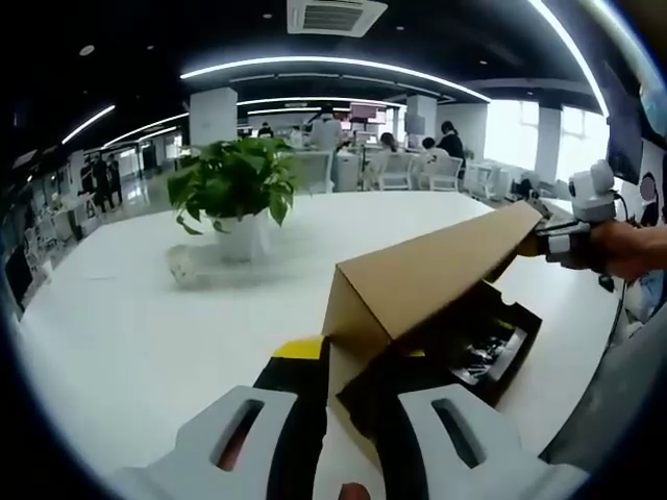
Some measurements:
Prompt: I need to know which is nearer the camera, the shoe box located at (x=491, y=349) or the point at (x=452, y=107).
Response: shoe box located at (x=491, y=349)

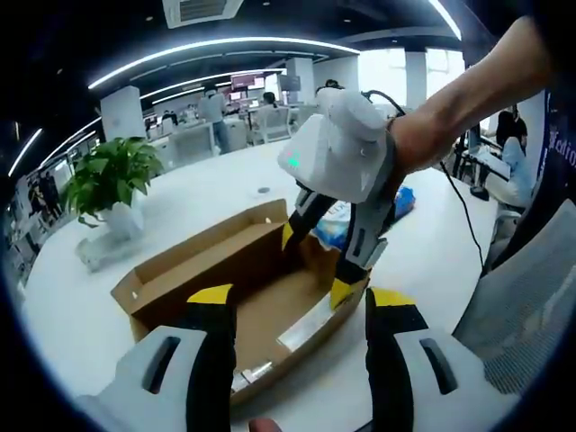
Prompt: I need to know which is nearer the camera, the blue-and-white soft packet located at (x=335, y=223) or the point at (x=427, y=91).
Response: blue-and-white soft packet located at (x=335, y=223)

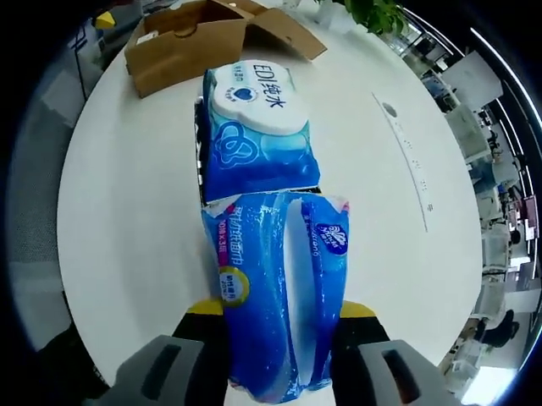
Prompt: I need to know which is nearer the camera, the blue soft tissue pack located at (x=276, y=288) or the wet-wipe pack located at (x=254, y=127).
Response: blue soft tissue pack

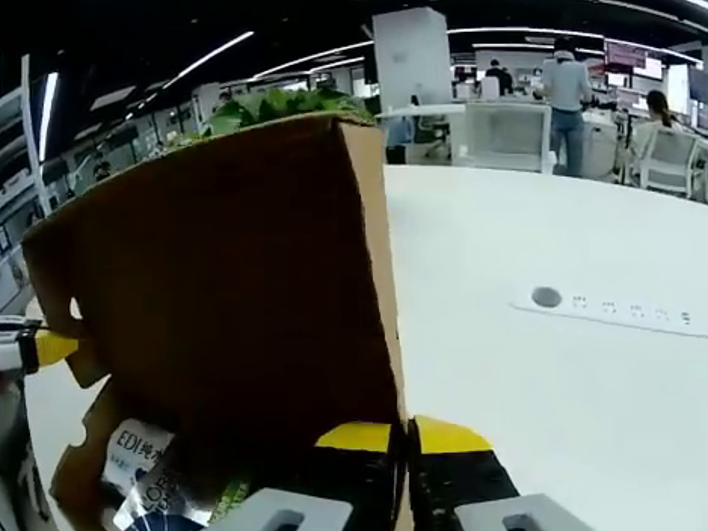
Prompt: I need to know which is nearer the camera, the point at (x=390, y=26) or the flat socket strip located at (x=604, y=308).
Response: flat socket strip located at (x=604, y=308)

